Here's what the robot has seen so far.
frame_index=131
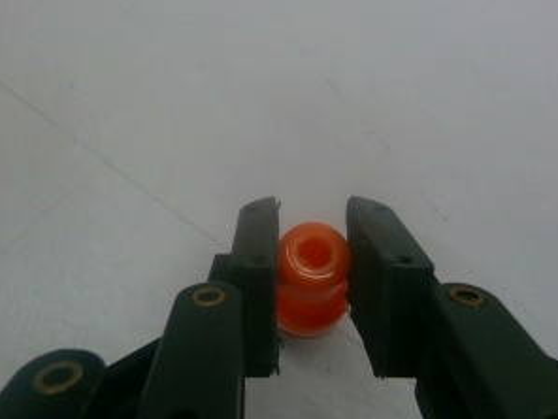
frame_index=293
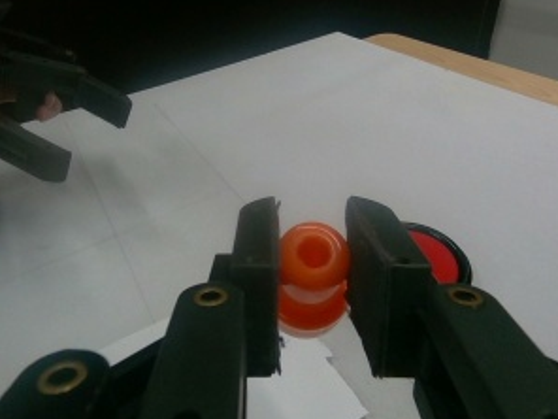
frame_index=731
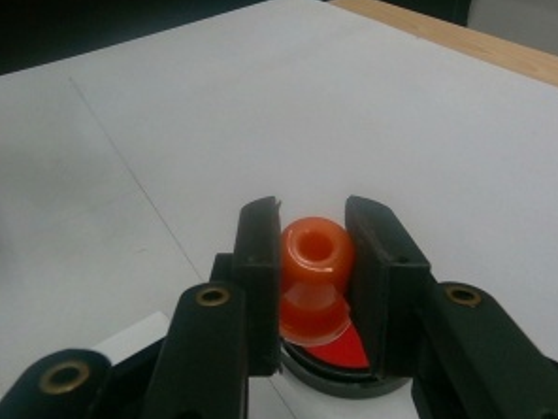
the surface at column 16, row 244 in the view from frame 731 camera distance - 0.224 m
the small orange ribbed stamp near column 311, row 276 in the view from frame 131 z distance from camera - 0.090 m
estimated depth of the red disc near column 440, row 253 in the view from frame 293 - 0.232 m
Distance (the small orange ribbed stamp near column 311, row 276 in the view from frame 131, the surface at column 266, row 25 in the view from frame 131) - 0.144 m
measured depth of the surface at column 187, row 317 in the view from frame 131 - 0.064 m
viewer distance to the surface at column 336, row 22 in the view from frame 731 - 0.428 m
